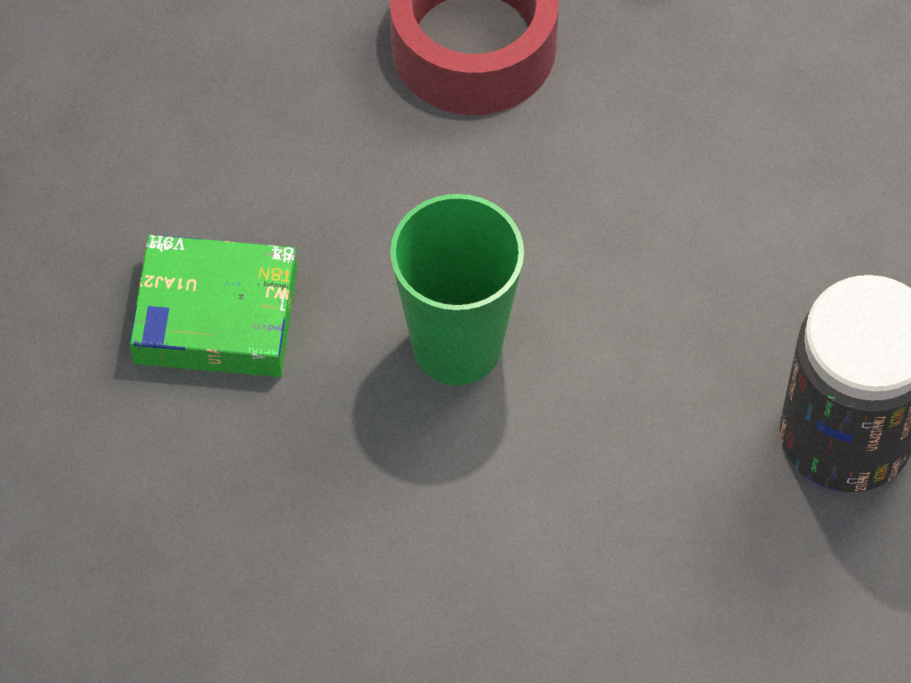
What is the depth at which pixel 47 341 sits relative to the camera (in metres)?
1.776

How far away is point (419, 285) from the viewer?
174.2 centimetres

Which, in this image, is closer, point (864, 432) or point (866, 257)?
point (864, 432)

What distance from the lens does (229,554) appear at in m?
1.712

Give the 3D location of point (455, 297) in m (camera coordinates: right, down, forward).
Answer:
(0.000, -0.026, 1.772)

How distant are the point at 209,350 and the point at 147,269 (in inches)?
2.62

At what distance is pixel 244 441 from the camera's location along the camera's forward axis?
174.5 cm

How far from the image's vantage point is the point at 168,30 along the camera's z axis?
1879 mm

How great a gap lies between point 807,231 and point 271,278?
1.065 ft

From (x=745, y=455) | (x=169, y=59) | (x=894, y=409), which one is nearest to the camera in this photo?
(x=894, y=409)

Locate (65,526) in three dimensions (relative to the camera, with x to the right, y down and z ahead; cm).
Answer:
(-22.3, 10.6, 172.0)

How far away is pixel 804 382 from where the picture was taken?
1650 mm

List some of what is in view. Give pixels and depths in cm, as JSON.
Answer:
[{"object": "cup", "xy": [457, 270], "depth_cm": 174.9}, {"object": "jar", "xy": [851, 386], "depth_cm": 161.8}]

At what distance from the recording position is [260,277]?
69.51 inches

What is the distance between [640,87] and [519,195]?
108 mm

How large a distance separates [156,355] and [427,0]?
0.296 metres

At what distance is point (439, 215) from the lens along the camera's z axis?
170.1 centimetres

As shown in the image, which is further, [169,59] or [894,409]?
[169,59]
